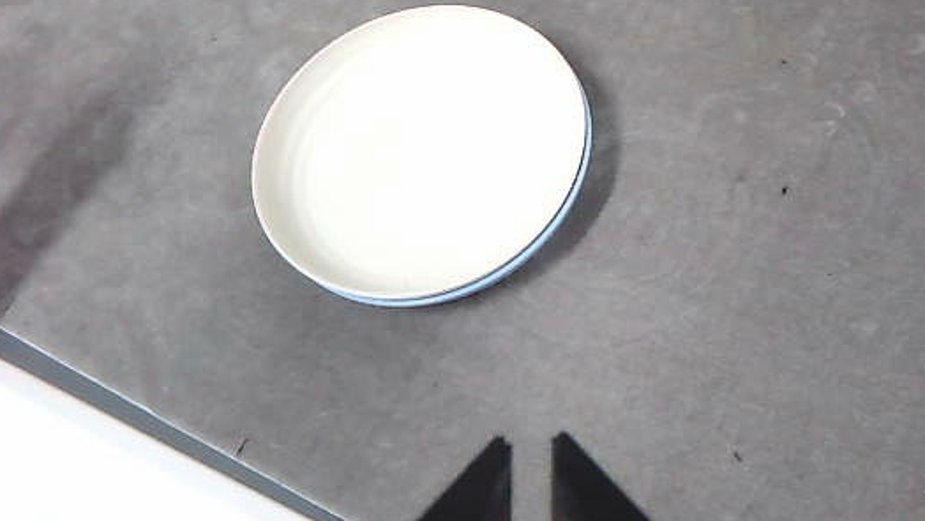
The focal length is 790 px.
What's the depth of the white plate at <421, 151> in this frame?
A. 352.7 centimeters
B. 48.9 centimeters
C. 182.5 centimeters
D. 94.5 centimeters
B

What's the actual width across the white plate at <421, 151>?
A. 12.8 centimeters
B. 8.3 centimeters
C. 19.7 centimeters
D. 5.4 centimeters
C

